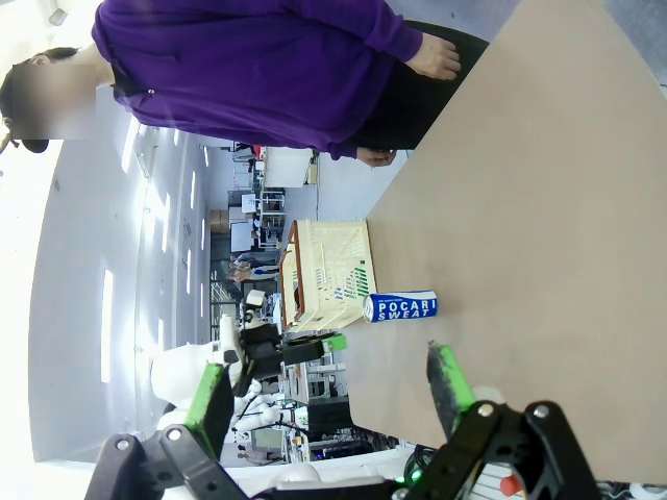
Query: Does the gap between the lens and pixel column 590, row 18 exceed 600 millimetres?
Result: no
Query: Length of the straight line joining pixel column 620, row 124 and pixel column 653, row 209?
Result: 95 millimetres
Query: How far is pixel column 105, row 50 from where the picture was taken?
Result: 527 millimetres
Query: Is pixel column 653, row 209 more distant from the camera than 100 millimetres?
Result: yes
